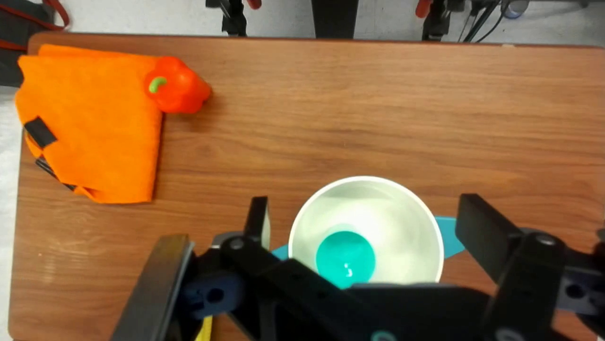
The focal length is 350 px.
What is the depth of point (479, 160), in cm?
33.9
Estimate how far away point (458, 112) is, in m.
0.34
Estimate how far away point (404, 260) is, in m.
0.34
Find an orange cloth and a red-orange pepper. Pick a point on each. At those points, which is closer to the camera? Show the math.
Orange cloth: at (81, 90), depth ~ 36.4 cm
Red-orange pepper: at (177, 89), depth ~ 31.3 cm
Depths: 31.3 < 36.4
Closer: red-orange pepper
